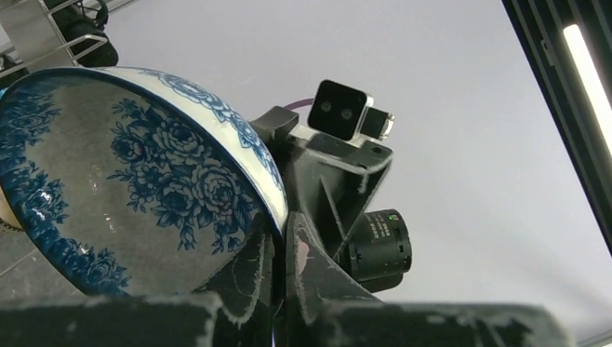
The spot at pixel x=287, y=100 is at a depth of seventy-nine centimetres.
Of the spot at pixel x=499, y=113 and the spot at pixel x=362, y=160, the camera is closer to the spot at pixel x=362, y=160.
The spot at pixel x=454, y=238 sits eighty-three centimetres from the camera.
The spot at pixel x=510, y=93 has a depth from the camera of eighty centimetres.
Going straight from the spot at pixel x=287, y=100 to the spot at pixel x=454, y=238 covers forty-three centimetres.
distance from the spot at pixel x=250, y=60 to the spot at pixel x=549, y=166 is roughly sixty-three centimetres
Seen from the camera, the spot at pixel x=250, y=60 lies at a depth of seventy-eight centimetres.
